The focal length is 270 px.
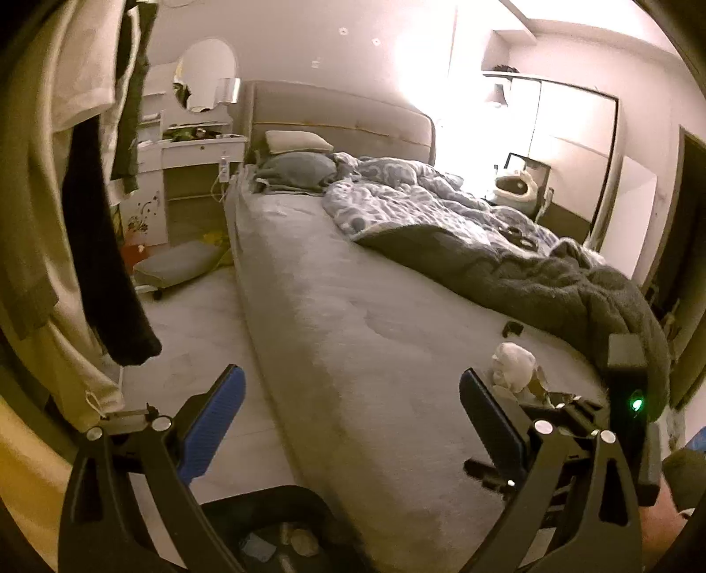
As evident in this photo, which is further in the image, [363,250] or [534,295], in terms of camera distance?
[363,250]

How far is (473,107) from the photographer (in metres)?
2.084

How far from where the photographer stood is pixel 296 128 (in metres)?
1.434

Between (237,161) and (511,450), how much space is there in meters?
1.616

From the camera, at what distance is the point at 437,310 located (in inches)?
18.74

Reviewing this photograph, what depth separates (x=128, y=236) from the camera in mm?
1142

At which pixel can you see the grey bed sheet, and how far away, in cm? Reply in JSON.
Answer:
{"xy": [353, 318], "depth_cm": 43.9}

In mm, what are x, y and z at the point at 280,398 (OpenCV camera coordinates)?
(-152, 234, 547)

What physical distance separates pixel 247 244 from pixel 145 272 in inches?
22.55

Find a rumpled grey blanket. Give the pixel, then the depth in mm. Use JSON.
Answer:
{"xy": [552, 273], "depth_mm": 538}

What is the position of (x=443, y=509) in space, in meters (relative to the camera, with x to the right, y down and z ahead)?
(0.093, 0.217, 0.192)

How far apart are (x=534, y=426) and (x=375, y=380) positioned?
0.283 meters

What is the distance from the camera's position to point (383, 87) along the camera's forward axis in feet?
5.477

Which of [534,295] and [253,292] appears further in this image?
[253,292]

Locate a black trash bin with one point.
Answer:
(274, 520)

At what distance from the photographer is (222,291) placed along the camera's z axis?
1.146m

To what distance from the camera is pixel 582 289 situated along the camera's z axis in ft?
1.372

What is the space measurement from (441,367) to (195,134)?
166.1 cm

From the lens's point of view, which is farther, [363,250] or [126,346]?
[363,250]

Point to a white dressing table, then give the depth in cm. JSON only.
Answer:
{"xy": [190, 150], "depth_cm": 112.3}

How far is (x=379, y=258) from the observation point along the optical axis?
24.78 inches

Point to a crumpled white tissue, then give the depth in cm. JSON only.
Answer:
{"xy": [512, 362], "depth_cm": 30.4}
